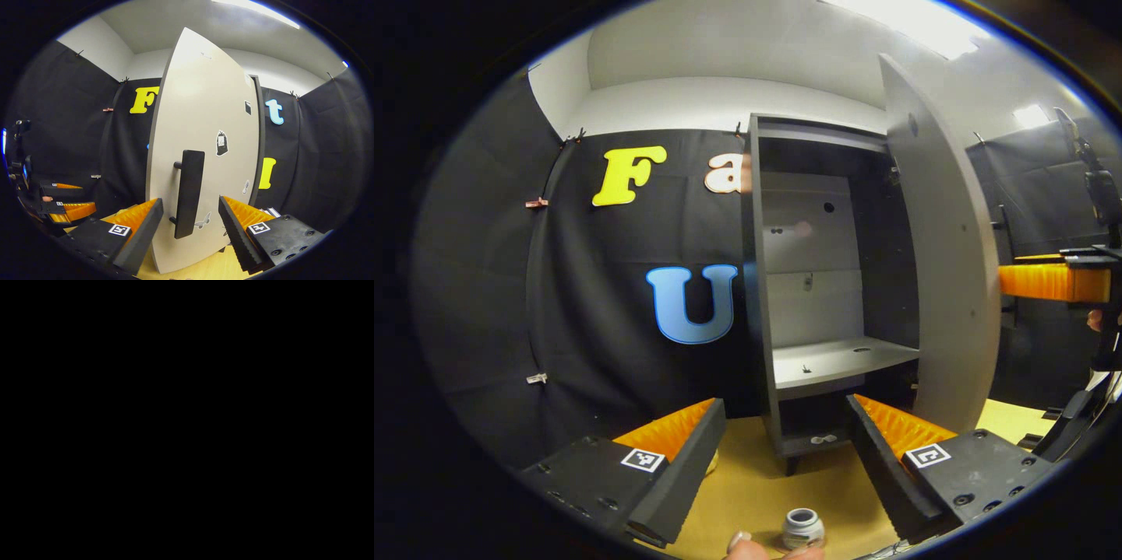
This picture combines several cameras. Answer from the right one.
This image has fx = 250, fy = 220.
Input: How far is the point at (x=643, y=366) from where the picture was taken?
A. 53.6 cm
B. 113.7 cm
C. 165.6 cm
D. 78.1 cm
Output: D
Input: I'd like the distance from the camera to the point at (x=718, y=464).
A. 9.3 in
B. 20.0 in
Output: B
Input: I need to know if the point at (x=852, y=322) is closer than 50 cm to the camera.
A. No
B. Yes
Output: A
